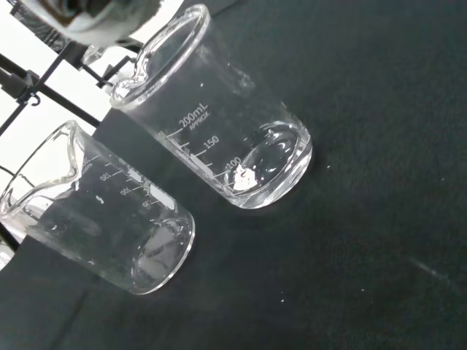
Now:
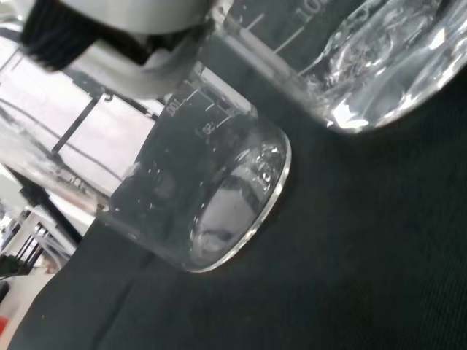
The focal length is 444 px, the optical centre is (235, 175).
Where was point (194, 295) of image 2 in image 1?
[135, 307]
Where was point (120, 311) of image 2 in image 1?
[79, 311]
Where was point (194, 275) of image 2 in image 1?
[135, 295]
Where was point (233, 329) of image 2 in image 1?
[159, 329]
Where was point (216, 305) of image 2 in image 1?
[150, 315]
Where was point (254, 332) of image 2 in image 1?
[170, 331]
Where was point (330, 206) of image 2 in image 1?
[211, 269]
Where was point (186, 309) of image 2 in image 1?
[131, 315]
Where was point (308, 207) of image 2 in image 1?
[201, 266]
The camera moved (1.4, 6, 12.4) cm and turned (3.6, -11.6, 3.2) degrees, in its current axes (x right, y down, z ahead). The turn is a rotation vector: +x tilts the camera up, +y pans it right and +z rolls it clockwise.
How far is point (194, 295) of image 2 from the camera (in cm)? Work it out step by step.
Match in image 1: (135, 307)
Lens distortion: small
With the camera's turn undone = (135, 307) rotated by (-3.6, 11.6, -3.2) degrees = (234, 338)
Parallax in y = 338 - 295 = 43 px
Pixels from centre = 338 - 175 = 163 px
Depth = (focal length * move down - pixels from centre * move ahead) / parallax = (444 * 6 - 163 * 12.4) / 43 = (2664 - 2021.2) / 43 = 642.8 / 43 = 14.9 cm
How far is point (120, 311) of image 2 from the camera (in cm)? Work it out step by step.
Match in image 1: (79, 311)
Lens distortion: small
With the camera's turn undone = (79, 311) rotated by (-3.6, 11.6, -3.2) degrees = (181, 341)
Parallax in x = 181 - 120 = 61 px
Pixels from centre = 181 - 235 = -54 px
Depth = (focal length * move right - pixels from centre * move ahead) / parallax = (444 * 1.4 - (-54) * 12.4) / 61 = (621.6 - (-669.6)) / 61 = 1291.2 / 61 = 21.2 cm
